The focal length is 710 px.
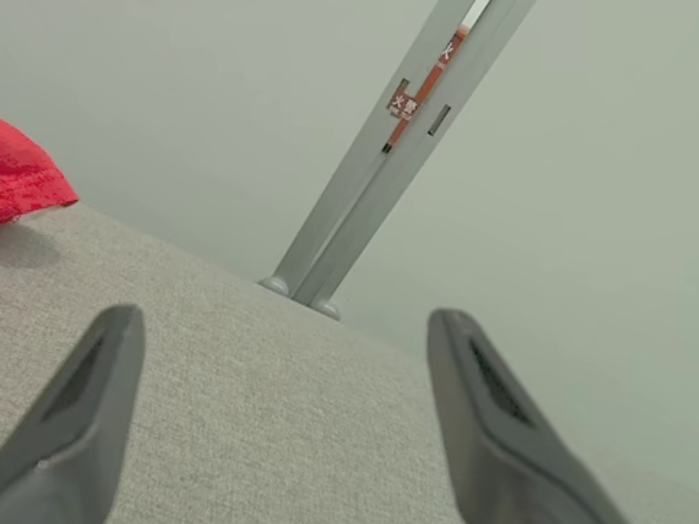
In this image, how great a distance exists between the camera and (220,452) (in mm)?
311

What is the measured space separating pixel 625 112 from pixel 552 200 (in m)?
0.113

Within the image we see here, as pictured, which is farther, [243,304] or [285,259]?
[285,259]

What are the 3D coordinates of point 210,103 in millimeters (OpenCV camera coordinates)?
(-140, -160, 705)

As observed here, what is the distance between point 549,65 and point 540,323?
0.302m

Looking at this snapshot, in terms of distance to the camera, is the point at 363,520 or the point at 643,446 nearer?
the point at 363,520

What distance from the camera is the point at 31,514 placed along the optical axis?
0.067 m

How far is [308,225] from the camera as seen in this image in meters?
0.779

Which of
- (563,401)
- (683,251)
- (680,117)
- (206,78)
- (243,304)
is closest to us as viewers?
(243,304)

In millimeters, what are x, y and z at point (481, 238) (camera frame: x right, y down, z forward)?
(145, -27, 813)

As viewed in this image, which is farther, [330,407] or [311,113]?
[311,113]

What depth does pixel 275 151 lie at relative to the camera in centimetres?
73.6

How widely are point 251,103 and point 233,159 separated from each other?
62mm

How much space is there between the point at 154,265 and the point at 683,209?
632 millimetres

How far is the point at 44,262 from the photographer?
0.358m

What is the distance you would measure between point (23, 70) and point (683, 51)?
2.140ft

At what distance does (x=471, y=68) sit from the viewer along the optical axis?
2.389ft

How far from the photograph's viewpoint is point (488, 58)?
72.7 centimetres

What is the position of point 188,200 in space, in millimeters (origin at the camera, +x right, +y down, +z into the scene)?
(-172, -67, 747)

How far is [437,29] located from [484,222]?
215mm

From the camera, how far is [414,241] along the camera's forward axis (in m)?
0.806

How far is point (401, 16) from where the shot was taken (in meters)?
0.694

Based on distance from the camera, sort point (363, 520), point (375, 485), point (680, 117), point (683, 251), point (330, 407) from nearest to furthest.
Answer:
point (363, 520) < point (375, 485) < point (330, 407) < point (680, 117) < point (683, 251)
